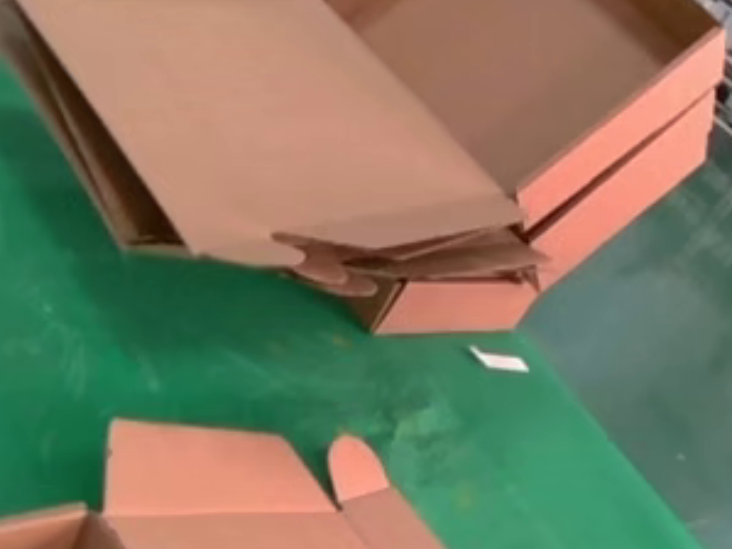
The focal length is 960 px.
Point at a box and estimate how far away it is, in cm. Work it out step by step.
Pixel: (388, 101)
Endpoints: (57, 135), (722, 47)
Apparent size = sqrt((722 - 57)**2 + (135 - 47)**2) = 671 px
True size ~ 41.4 cm
Distance from the camera = focal length * true size / apparent size = 960 * 41.4 / 671 = 59.2 cm
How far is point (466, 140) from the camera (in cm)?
67.2
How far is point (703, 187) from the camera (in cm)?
497.7
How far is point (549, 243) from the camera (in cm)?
69.7
